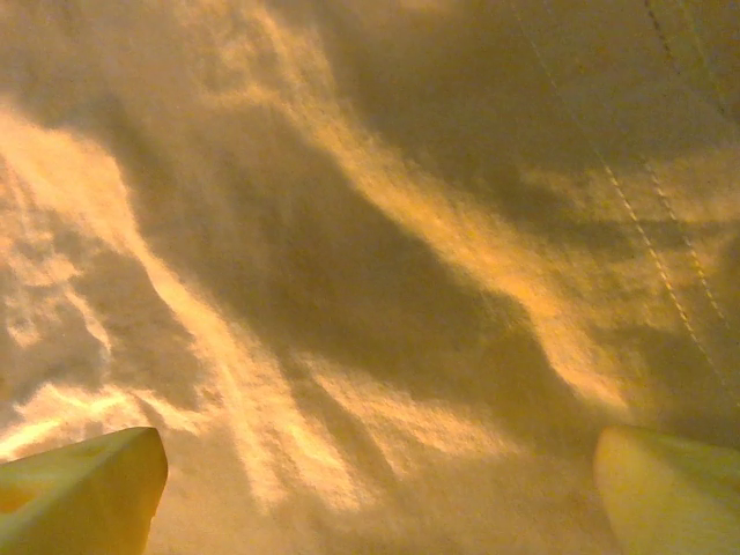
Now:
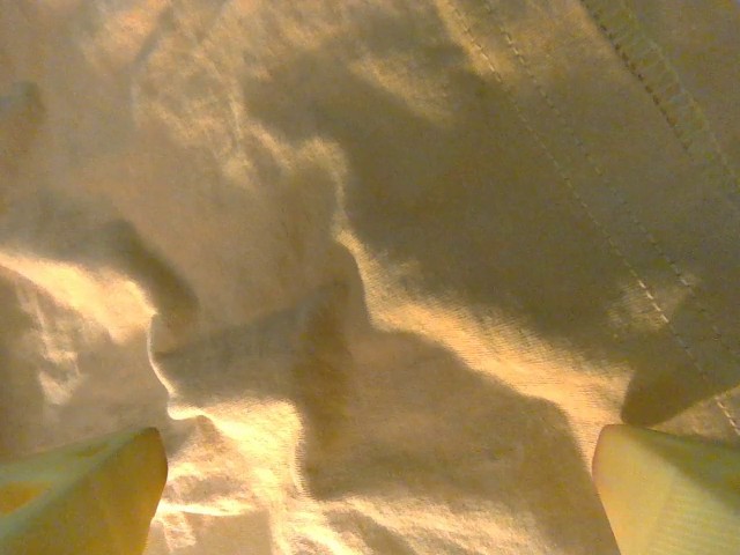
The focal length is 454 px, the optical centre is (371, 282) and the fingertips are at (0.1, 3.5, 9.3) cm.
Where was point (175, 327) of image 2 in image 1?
[151, 205]
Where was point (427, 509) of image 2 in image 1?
[389, 395]
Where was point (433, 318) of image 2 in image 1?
[412, 205]
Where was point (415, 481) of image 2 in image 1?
[380, 368]
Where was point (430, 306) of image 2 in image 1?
[410, 194]
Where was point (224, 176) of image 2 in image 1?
[221, 57]
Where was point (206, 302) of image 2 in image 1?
[183, 182]
